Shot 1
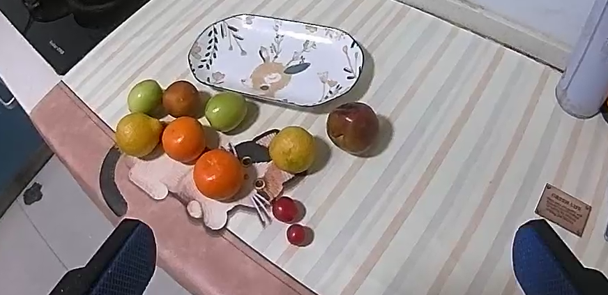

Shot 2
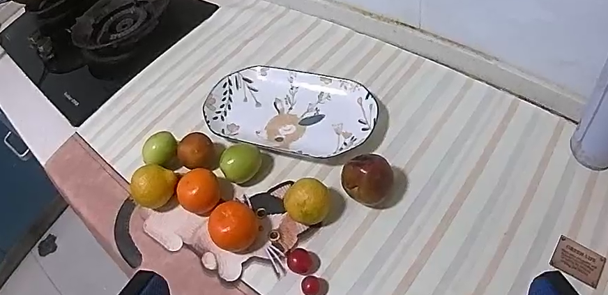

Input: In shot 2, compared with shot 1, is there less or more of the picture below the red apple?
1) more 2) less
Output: 2
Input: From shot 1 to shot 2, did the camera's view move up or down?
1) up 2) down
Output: 1
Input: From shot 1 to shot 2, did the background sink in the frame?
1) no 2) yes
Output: 2
